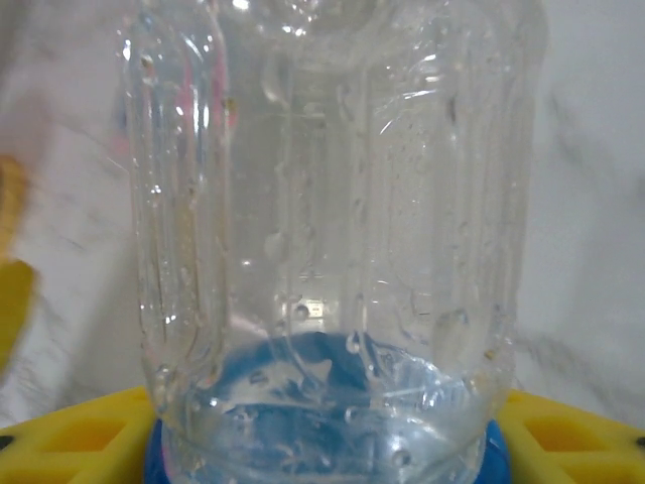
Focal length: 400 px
**Depth-wise, which is further back, point (629, 229) or point (82, 129)? Tell me briefly.**
Point (82, 129) sits farther back.

**Give the 3D distance separating point (118, 140) and point (553, 59). Measure in centimeters. Tell me briefly.**
32.1 centimeters or so.

**Judging by depth only, is point (579, 57) nearer to the viewer than point (118, 140)? (yes/no)**
yes

**what is distance of point (553, 59) to the camera
Measure in centimeters. Tell me briefly.**
About 18.5 centimeters from the camera.

**How far away does point (548, 200) sit from the point where this was shot, in centimeters? Tell me briefly.**
Its depth is about 17.3 centimeters.

**Depth estimate for point (555, 385), please. Measure in centimeters. Tell me briefly.**
15.6 centimeters, roughly.

**Say how far point (629, 229) is from point (579, 57). Measure in centimeters. Tell me briefly.**
It comes to 8.3 centimeters.

**Any idea how far point (548, 200) is from point (555, 385), in centimeters? Tell me briefly.**
I'd say 7.8 centimeters.

